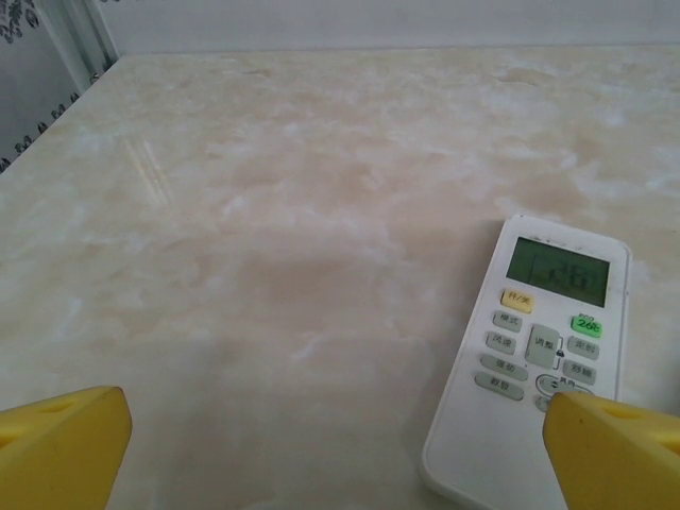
Say how far the surface at (628,122) is from the surface at (342,492).
A. 438 mm
B. 290 mm
C. 192 mm
B
how far between the surface at (500,232) and the surface at (332,247)
A. 88 mm
B. 44 mm
A
What's the length of the vector from the surface at (573,372) to the surface at (271,122)?
A. 825 mm
B. 246 mm
C. 451 mm
B
What distance is the surface at (248,185) from the camera at?
A. 255 mm
B. 549 mm
A
Depth check: which is nearer the camera, the surface at (271,122) or the surface at (332,247)?
A. the surface at (332,247)
B. the surface at (271,122)
A
how far away is the surface at (500,232) from the camera in this shot
A. 643 mm
B. 372 mm
C. 215 mm
D. 1111 mm
C
What depth does the camera see the surface at (573,372) at?
A. 313 mm
B. 146 mm
B
